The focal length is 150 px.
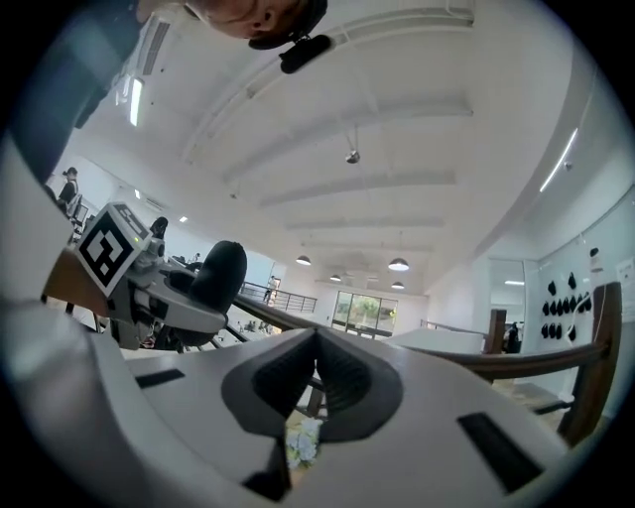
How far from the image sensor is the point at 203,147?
8.204 ft

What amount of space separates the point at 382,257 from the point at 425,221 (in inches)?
105.74

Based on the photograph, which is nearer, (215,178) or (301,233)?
(215,178)

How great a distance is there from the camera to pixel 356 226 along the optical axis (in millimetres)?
4920

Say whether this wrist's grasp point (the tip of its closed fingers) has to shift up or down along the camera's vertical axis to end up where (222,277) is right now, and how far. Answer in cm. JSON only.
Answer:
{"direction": "up", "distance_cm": 2.5}

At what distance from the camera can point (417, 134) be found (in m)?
1.852

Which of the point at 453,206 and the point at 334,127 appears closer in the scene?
the point at 334,127

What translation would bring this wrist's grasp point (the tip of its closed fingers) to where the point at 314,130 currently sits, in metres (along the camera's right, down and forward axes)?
(-0.093, -2.364, 2.175)

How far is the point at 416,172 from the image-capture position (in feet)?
8.570

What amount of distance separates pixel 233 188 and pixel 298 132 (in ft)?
10.149

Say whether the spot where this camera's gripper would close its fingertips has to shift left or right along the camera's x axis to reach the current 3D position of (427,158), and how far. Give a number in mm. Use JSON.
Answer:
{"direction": "right", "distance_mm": 2092}

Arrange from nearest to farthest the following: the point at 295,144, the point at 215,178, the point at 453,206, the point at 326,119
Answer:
the point at 326,119
the point at 295,144
the point at 453,206
the point at 215,178

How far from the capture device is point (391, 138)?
210.3 cm

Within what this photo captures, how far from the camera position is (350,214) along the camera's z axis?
4.684 meters

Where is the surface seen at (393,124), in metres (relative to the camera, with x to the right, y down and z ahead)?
(1.148, -2.033, 1.728)

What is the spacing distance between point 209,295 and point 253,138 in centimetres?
375.5

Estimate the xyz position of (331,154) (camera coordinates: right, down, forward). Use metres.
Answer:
(0.263, -2.142, 2.797)

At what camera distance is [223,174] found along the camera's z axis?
12.461 feet

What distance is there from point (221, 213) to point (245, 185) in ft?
5.215

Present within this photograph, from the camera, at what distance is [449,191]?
8.710 feet

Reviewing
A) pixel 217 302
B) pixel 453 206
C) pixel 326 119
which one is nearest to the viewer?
pixel 217 302

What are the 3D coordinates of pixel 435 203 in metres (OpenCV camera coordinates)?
(2.966, -1.322, 3.152)

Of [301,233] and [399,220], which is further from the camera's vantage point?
[301,233]

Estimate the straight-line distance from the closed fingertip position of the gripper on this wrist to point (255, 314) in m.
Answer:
0.821

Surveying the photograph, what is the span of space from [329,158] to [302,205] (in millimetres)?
2128

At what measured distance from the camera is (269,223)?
19.712ft

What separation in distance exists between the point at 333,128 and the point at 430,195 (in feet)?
8.855
